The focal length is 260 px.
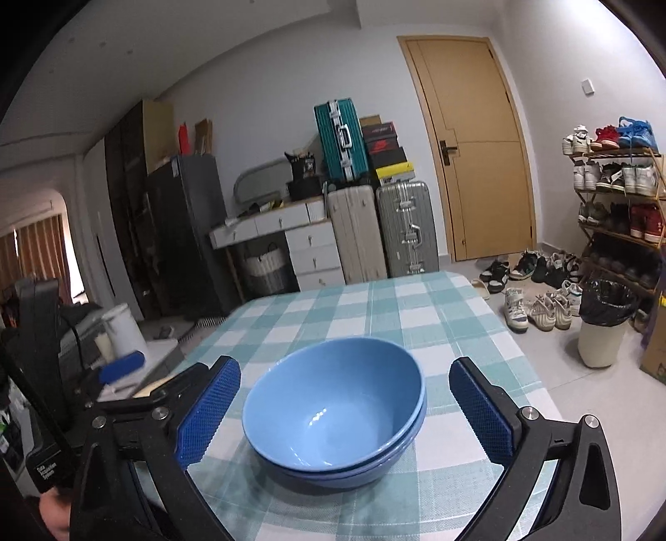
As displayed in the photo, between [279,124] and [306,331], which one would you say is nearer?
[306,331]

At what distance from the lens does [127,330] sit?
0.660 meters

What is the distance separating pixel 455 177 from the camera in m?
1.853

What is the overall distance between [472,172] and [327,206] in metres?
1.284

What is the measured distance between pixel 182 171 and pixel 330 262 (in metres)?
1.435

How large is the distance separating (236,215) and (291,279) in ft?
2.910

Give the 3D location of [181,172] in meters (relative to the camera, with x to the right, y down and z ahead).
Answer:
(-1.304, -0.928, 1.584)

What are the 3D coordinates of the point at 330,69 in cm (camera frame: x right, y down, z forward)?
(-12.2, -190.5, 161.5)

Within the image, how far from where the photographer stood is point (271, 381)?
0.860ft

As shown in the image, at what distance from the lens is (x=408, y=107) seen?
1682mm

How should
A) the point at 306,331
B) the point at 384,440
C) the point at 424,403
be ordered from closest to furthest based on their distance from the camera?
1. the point at 424,403
2. the point at 384,440
3. the point at 306,331

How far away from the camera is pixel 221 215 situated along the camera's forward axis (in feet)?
6.896

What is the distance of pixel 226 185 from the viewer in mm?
2104

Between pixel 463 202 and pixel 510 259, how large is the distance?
2.134ft

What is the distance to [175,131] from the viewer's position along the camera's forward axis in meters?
1.941

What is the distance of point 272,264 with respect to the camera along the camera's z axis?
1856mm

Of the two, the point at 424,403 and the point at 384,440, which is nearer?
the point at 424,403
